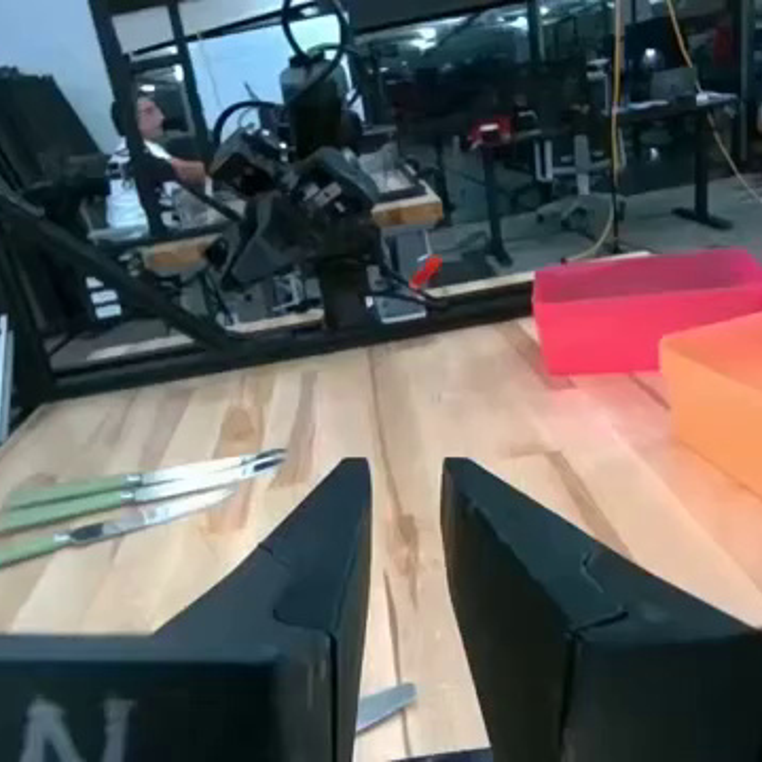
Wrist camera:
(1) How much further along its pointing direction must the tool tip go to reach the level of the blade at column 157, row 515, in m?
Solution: 0.332
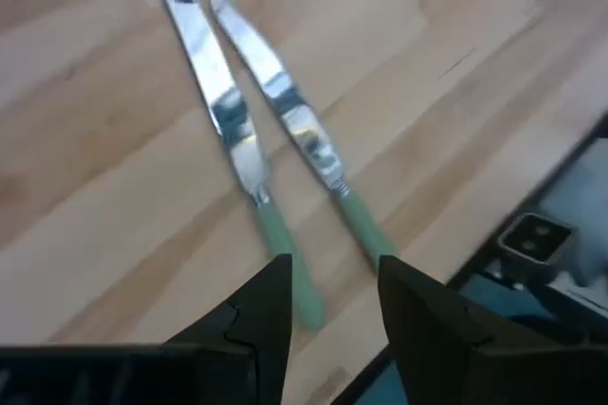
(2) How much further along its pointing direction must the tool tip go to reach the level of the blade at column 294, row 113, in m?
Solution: 0.106
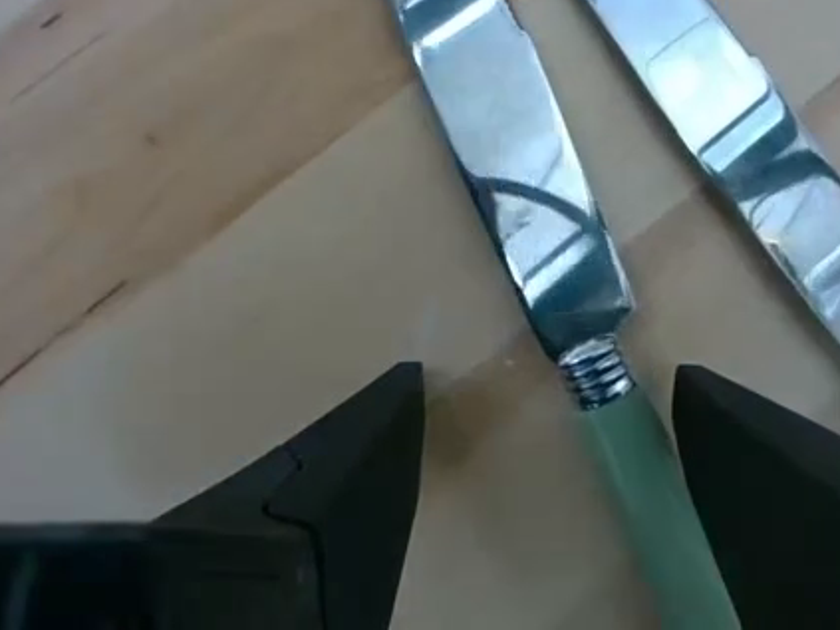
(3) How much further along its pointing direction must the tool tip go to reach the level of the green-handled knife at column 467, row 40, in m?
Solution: 0.007
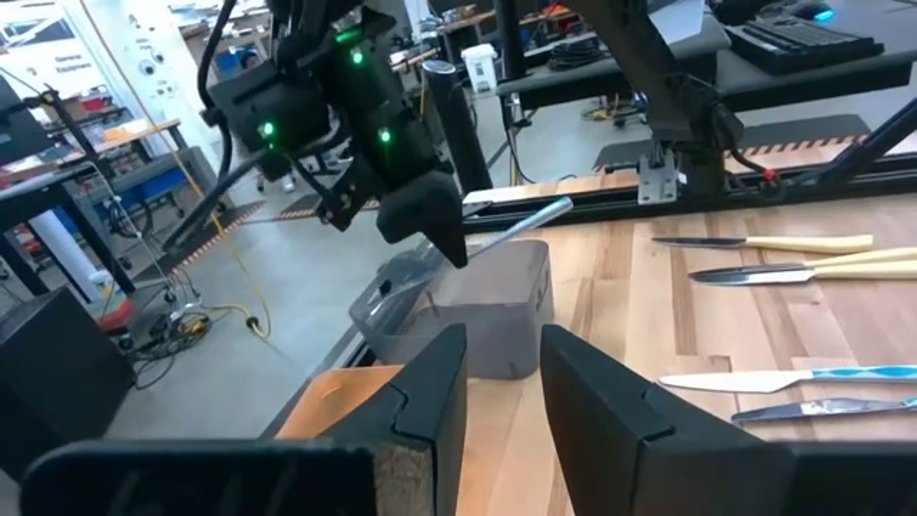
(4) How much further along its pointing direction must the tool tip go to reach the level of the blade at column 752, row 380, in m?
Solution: 0.223
